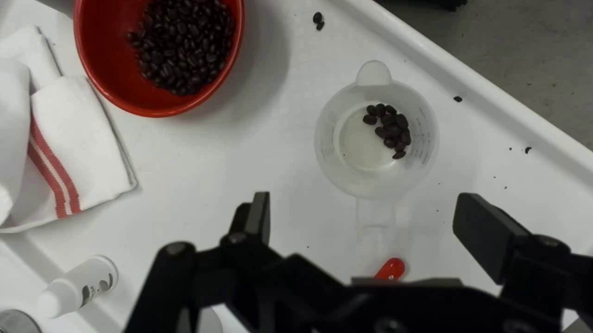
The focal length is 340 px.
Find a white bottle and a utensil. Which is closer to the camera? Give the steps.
White bottle: pixel (86, 282), depth ~ 34.8 cm
Utensil: pixel (393, 267), depth ~ 31.1 cm
Comparison: 31.1 < 34.8
Closer to the camera: utensil
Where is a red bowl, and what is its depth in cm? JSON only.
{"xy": [106, 59], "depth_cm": 32.8}
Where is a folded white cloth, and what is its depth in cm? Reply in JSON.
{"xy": [93, 152], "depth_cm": 36.4}
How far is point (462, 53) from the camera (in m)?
1.01
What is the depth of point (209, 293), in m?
0.11
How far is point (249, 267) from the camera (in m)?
0.10
